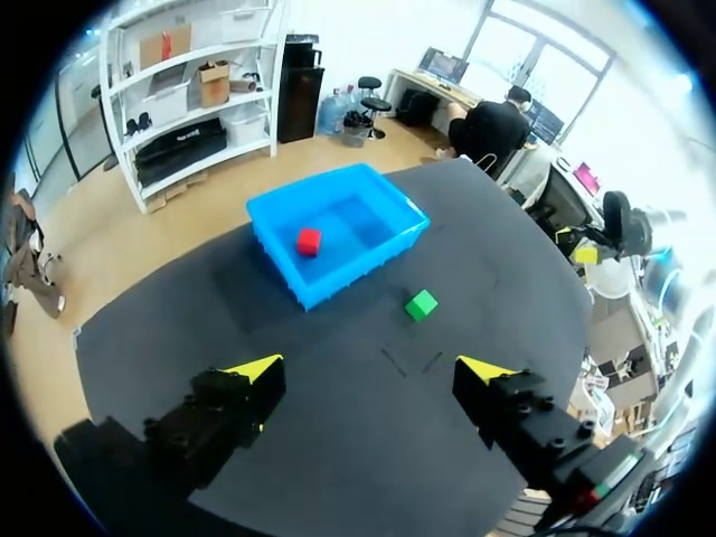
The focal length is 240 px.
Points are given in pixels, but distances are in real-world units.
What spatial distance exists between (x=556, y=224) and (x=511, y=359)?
1311 mm

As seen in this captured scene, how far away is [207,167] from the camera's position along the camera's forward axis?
1339mm

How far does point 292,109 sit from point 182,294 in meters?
1.812

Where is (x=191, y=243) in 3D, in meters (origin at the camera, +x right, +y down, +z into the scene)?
(-0.994, -0.171, 1.044)

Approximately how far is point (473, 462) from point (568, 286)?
0.568m

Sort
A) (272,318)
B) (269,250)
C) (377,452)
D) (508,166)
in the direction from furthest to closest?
(508,166) > (269,250) > (272,318) > (377,452)

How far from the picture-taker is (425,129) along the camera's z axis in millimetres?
2606

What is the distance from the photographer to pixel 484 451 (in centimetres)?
24.2

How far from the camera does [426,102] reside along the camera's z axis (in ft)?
7.367

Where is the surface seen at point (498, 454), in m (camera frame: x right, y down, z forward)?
(0.199, 0.278, 0.239)

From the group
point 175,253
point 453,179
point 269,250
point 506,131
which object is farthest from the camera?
point 506,131

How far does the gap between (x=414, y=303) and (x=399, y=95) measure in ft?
9.482

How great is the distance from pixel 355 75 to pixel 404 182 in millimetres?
2047

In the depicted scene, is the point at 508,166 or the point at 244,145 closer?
the point at 244,145

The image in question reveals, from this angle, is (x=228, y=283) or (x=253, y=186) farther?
(x=253, y=186)

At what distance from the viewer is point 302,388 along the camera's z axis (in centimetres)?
25.1

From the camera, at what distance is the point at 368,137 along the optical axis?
2.033m

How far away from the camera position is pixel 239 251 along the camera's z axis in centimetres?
32.6

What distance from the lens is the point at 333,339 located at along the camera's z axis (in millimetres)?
294

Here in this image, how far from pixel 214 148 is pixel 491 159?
6.850 ft

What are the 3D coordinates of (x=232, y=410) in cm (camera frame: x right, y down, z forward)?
(-4.5, 4.5, 5.9)

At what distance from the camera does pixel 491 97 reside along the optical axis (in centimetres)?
185.7

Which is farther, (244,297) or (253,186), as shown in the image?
(253,186)
